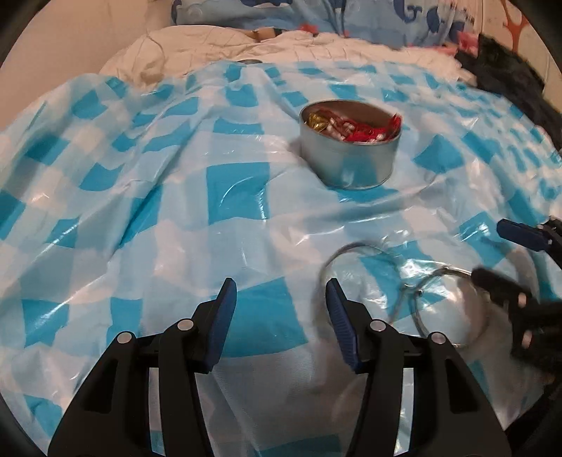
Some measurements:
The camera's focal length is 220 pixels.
sensor-to-point at (x=349, y=106) distance - 0.203 m
the point at (x=238, y=203) to the point at (x=416, y=343) depth separation - 0.105 m
closer to camera (the point at (x=311, y=121) vs the point at (x=134, y=283)) - the point at (x=134, y=283)
the point at (x=293, y=231) z distance from camera - 0.162 m
the point at (x=348, y=402) depth from viewpoint - 0.081 m
